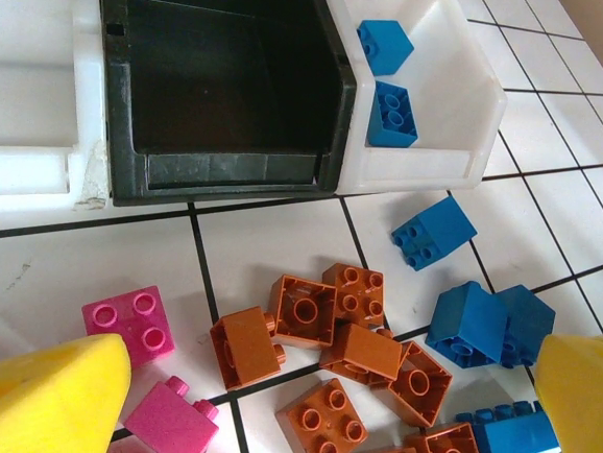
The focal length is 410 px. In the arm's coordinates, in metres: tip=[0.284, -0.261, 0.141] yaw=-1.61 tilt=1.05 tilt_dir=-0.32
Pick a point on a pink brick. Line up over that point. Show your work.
Pink brick: pixel (134, 314)
Spot straight below the gripper: (210, 401)
Error right in the picture ~ -0.041 m
Error up in the picture ~ 0.031 m
Picture right, in the arm's axes = (cos(yaw), sin(yaw)) = (cos(-1.61), sin(-1.61)) = (-0.039, -0.999)
Picture up, in the arm's axes = (-sin(yaw), cos(yaw)) = (0.999, -0.039)
Move = error right * picture right + error up * picture up = -0.041 * (-0.039, -0.999) + 0.031 * (0.999, -0.039) = (0.033, 0.040) m
Goal = tip + move = (0.284, -0.261) + (0.033, 0.040) = (0.317, -0.221) m
Length of the move = sqrt(0.033**2 + 0.040**2) = 0.052 m
Lined up before the move (within 0.02 m)? 0.052 >= 0.02, so no
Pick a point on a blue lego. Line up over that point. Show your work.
Blue lego: pixel (386, 45)
Spot straight below the gripper: (210, 401)
Error right in the picture ~ 0.094 m
Error up in the picture ~ 0.255 m
Picture right, in the arm's axes = (cos(yaw), sin(yaw)) = (cos(-1.61), sin(-1.61)) = (-0.039, -0.999)
Picture up, in the arm's axes = (-sin(yaw), cos(yaw)) = (0.999, -0.039)
Move = error right * picture right + error up * picture up = 0.094 * (-0.039, -0.999) + 0.255 * (0.999, -0.039) = (0.251, -0.104) m
Goal = tip + move = (0.284, -0.261) + (0.251, -0.104) = (0.535, -0.365) m
Length of the move = sqrt(0.251**2 + (-0.104)**2) = 0.272 m
Lined up before the move (within 0.02 m)? 0.272 >= 0.02, so no
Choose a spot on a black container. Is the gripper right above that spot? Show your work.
Black container: pixel (231, 81)
Spot straight below the gripper: (210, 401)
Error right in the picture ~ -0.015 m, after correcting for the viewing angle (in raw pixels, the point is right of the landing spot)
Error up in the picture ~ 0.199 m
Picture right, in the arm's axes = (cos(yaw), sin(yaw)) = (cos(-1.61), sin(-1.61)) = (-0.039, -0.999)
Picture up, in the arm's axes = (-sin(yaw), cos(yaw)) = (0.999, -0.039)
Move = error right * picture right + error up * picture up = -0.015 * (-0.039, -0.999) + 0.199 * (0.999, -0.039) = (0.199, 0.007) m
Goal = tip + move = (0.284, -0.261) + (0.199, 0.007) = (0.483, -0.254) m
Length of the move = sqrt(0.199**2 + 0.007**2) = 0.199 m
Lined up (within 0.02 m)? 0.199 >= 0.02, so no
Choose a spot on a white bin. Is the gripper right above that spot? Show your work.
White bin: pixel (456, 93)
Spot straight below the gripper: (210, 401)
Error right in the picture ~ 0.142 m
Error up in the picture ~ 0.209 m
Picture right, in the arm's axes = (cos(yaw), sin(yaw)) = (cos(-1.61), sin(-1.61)) = (-0.039, -0.999)
Picture up, in the arm's axes = (-sin(yaw), cos(yaw)) = (0.999, -0.039)
Move = error right * picture right + error up * picture up = 0.142 * (-0.039, -0.999) + 0.209 * (0.999, -0.039) = (0.203, -0.150) m
Goal = tip + move = (0.284, -0.261) + (0.203, -0.150) = (0.487, -0.411) m
Length of the move = sqrt(0.203**2 + (-0.150)**2) = 0.252 m
Lined up (within 0.02 m)? 0.252 >= 0.02, so no
